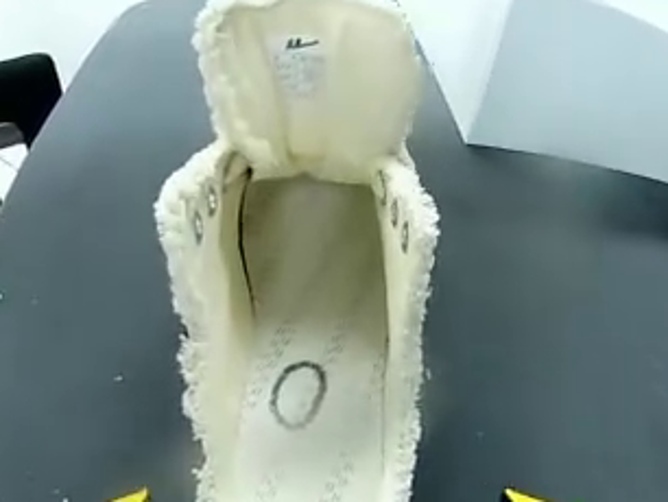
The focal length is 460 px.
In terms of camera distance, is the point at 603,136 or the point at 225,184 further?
the point at 603,136

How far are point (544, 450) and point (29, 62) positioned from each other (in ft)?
4.386

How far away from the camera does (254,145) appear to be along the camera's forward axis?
0.565ft

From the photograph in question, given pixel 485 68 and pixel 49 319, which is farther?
pixel 485 68

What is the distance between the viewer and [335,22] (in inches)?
6.57

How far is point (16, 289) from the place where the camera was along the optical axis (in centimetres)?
22.8

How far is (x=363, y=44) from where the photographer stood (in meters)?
0.162

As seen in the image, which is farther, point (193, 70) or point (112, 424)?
point (193, 70)

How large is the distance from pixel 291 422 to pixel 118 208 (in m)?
0.180

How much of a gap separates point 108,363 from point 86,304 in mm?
41

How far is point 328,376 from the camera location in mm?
196

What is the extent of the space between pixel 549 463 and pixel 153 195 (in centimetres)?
27.4

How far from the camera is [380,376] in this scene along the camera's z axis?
7.78 inches

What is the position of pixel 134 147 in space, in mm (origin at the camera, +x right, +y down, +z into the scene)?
(-145, -82, 312)

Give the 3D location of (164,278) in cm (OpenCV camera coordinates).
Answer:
(-9.1, 1.2, 23.7)

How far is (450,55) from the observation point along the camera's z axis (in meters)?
0.358

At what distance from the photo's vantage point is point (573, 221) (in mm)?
295

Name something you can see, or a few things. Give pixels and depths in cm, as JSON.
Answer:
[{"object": "shoe", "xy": [295, 326], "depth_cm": 21.2}]
